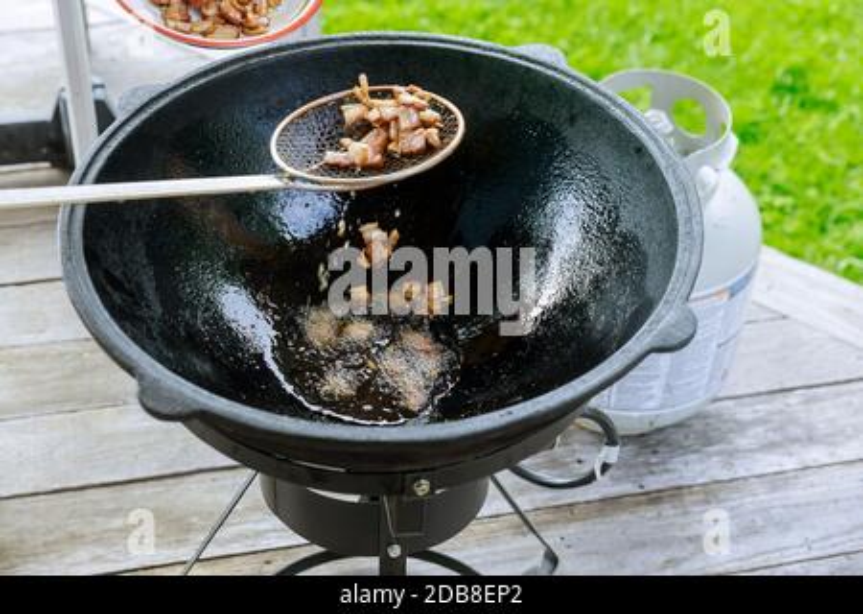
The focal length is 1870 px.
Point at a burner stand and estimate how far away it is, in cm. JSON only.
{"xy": [374, 520], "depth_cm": 177.8}
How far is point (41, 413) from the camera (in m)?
2.30
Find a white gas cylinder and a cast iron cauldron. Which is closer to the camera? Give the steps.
White gas cylinder: pixel (718, 269), depth ≈ 215.5 cm
Cast iron cauldron: pixel (279, 242), depth ≈ 193.7 cm
Compare the depths: 193.7 < 215.5
Answer: cast iron cauldron
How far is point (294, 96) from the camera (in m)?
1.92
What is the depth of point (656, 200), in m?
1.75
